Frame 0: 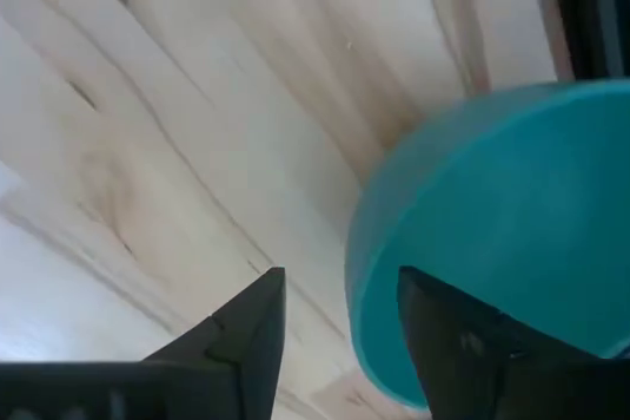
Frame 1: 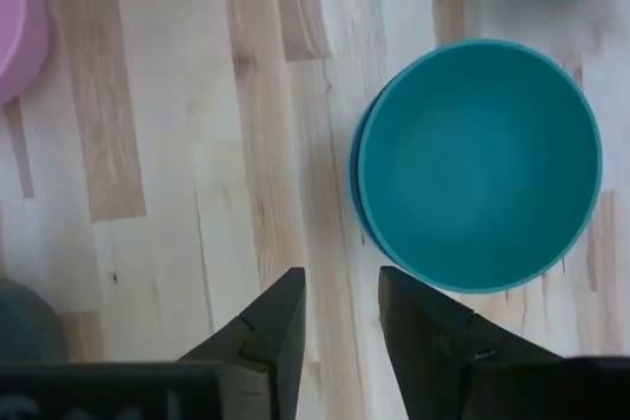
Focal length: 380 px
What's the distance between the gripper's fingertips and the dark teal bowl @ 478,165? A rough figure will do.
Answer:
22 cm
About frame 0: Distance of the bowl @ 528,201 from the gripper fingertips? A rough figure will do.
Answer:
14 cm
